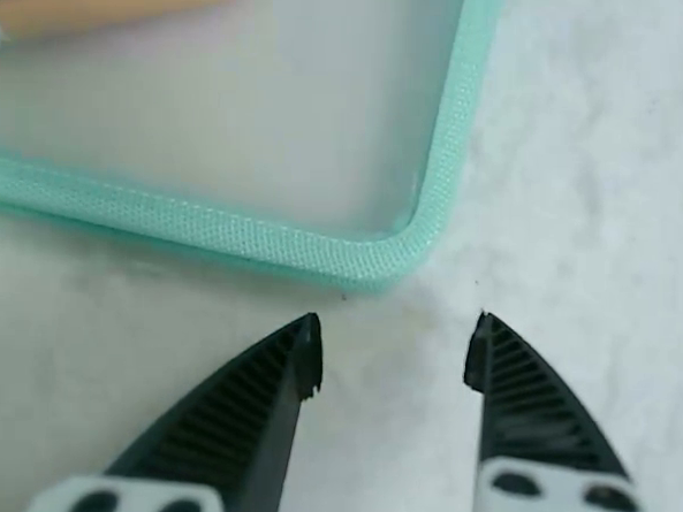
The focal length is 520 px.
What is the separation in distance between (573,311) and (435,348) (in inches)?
1.74

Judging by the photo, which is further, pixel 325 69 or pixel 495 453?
pixel 325 69

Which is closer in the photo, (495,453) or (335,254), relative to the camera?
(495,453)

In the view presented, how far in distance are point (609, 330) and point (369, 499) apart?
0.087m

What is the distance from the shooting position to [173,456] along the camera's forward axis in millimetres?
87

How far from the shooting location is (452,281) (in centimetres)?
15.7

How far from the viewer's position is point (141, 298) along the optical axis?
150mm

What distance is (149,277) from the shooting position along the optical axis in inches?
5.92

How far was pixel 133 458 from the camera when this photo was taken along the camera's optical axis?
8.6cm

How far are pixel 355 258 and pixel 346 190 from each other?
0.095 ft

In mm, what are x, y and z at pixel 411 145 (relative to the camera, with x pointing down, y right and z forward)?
(-34, 22, 161)

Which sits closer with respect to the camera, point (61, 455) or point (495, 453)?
point (495, 453)

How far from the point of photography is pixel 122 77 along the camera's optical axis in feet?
0.524

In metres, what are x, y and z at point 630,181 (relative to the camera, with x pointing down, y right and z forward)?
(-0.024, 0.093, 0.164)

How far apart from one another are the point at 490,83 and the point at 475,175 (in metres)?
0.032

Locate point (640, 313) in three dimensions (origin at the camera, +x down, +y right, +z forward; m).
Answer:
(0.018, 0.092, 0.157)

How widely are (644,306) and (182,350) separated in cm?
13.9

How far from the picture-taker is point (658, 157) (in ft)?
0.544

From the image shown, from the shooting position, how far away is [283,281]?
154 millimetres

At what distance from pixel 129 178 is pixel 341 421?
94 mm

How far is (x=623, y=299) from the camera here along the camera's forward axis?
158mm
